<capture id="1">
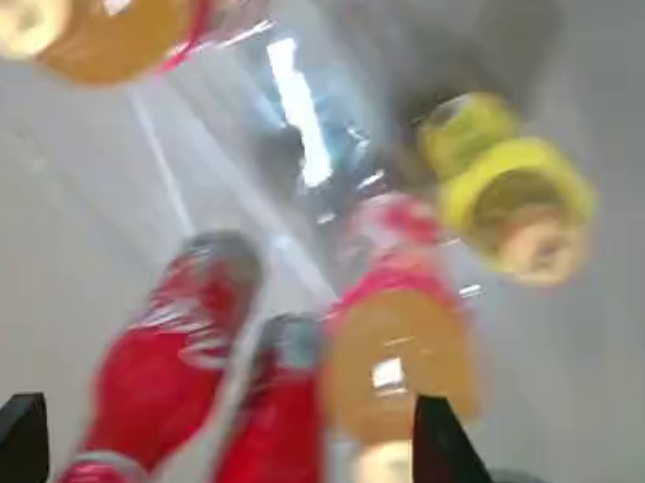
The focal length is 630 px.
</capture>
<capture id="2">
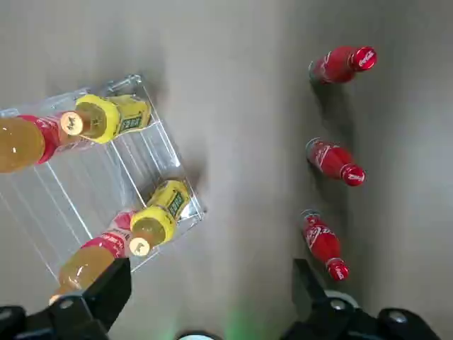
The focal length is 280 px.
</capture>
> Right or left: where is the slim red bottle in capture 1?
Left
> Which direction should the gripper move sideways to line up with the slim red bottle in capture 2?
Right
